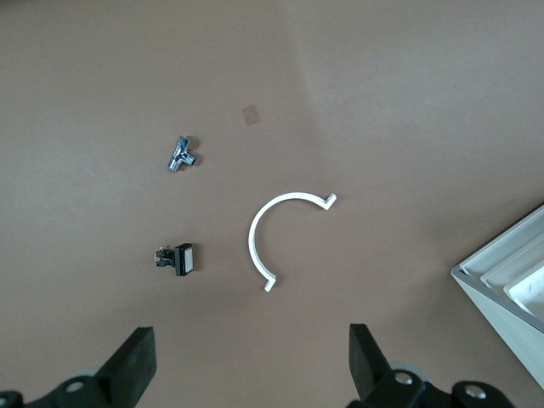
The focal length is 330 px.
> From fingertips to the white curved strip @ (252, 239), what's the distance?
Approximately 390 millimetres.
